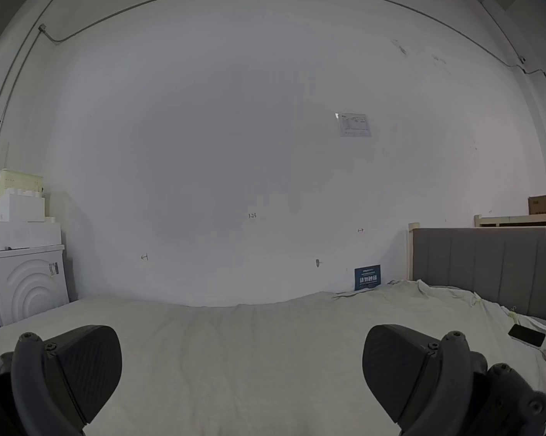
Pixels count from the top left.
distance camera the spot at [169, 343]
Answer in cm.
60.4
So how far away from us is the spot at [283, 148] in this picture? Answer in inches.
46.8
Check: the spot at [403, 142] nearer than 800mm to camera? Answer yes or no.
no
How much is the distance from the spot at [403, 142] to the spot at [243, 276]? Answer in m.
1.334
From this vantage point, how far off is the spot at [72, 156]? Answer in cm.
106.6
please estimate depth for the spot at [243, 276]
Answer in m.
1.137
